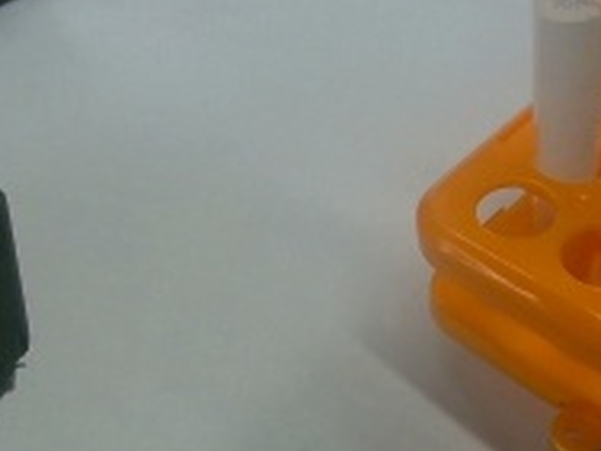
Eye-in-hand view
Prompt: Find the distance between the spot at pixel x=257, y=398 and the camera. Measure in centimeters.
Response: Approximately 19.1 centimeters.

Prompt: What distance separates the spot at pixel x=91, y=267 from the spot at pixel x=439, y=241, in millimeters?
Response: About 129 millimeters.

